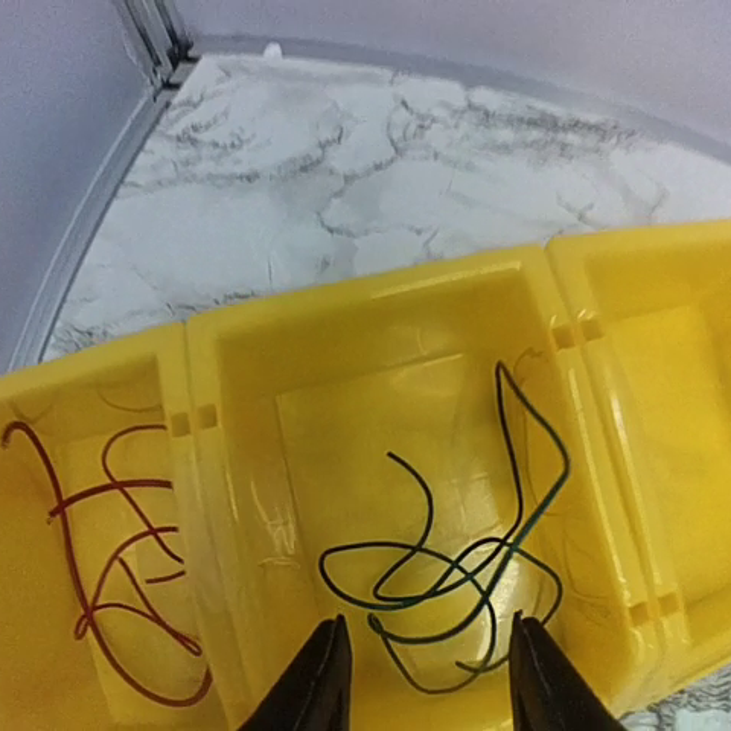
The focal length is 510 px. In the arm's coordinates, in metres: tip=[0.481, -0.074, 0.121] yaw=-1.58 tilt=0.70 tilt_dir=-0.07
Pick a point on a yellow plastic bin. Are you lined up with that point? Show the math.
Yellow plastic bin: pixel (102, 410)
Spot straight below the gripper: (418, 574)
Offset right in the image ~ -0.126 m
Offset up in the image ~ 0.062 m
Image right, in the arm's axes = (cos(yaw), sin(yaw)) = (cos(-1.58), sin(-1.58)) = (-0.009, -1.000)
Image up, in the arm's axes = (-sin(yaw), cos(yaw)) = (1.000, -0.009)
Move = offset right * image right + offset up * image up = -0.126 * (-0.009, -1.000) + 0.062 * (1.000, -0.009) = (0.063, 0.125) m
Target = tip + move = (0.481, -0.074) + (0.063, 0.125) = (0.544, 0.051) m
Length of the move = sqrt(0.063**2 + 0.125**2) = 0.140 m
Lined up (within 0.02 m)? 0.140 >= 0.02, so no
